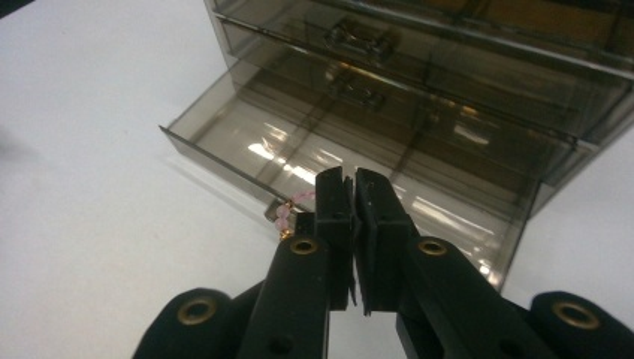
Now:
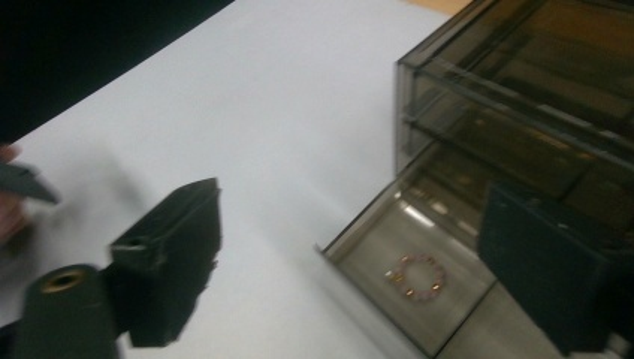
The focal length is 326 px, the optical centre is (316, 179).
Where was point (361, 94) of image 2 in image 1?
[211, 36]
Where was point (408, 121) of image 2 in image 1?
[218, 17]
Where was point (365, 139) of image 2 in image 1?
[215, 66]
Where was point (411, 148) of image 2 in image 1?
[231, 45]
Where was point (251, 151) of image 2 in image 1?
[116, 88]
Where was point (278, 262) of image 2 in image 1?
[142, 160]
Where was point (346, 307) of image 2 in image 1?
[198, 177]
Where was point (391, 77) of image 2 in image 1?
hidden
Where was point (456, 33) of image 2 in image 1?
out of view
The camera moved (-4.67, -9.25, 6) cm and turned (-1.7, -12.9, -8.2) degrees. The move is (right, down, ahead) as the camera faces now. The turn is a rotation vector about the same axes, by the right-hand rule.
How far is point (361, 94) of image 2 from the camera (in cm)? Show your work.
Match in image 1: (211, 36)
Lens distortion: small
Corrected for the turn = (211, 36) rotated by (1.7, 12.9, 8.2) degrees = (308, 22)
Shift in y = 22 - 94 = -72 px
Pixels from centre = 22 - 179 = -157 px
Depth = (focal length * move down - pixels from centre * move ahead) / shift = (326 * (-9.25) - (-157) * 6) / (-72) = (-3015.5 - (-942)) / (-72) = -2073.5 / (-72) = 28.8 cm
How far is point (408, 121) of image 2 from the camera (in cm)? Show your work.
Match in image 1: (218, 17)
Lens distortion: small
Corrected for the turn = (218, 17) rotated by (1.7, 12.9, 8.2) degrees = (317, 3)
Shift in y = 3 - 121 = -118 px
Pixels from centre = 3 - 179 = -176 px
Depth = (focal length * move down - pixels from centre * move ahead) / shift = (326 * (-9.25) - (-176) * 6) / (-118) = (-3015.5 - (-1056)) / (-118) = -1959.5 / (-118) = 16.6 cm
